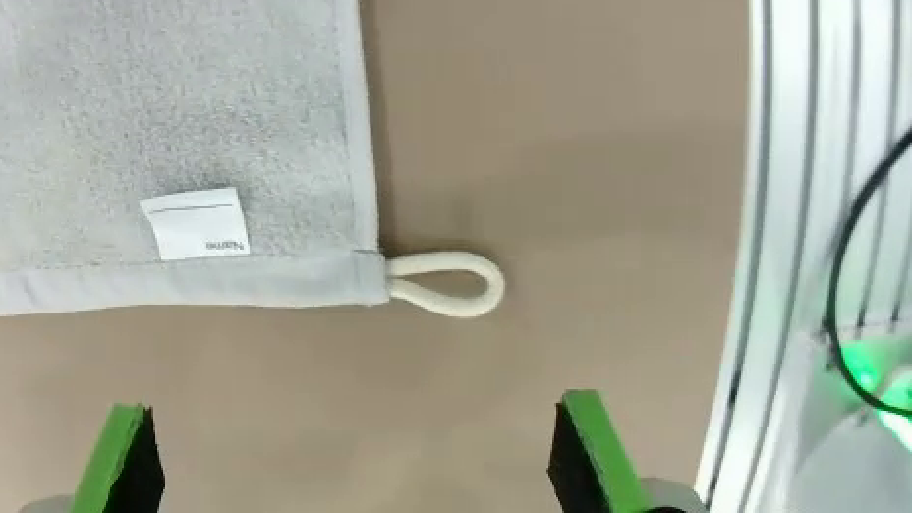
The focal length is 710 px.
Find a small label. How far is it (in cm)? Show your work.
Location: (197, 225)
Endpoints: (191, 193), (198, 256)
Size in pixels = √((198 − 191)² + (256 − 193)²) = 63 px
Real size ≈ 2.1 cm
Distance from the camera = focal length × real size ÷ size in pixels = 710 × 2.1 ÷ 63 = 23.7 cm
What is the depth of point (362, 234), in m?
0.221
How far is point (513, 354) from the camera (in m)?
0.234
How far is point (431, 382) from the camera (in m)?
0.240
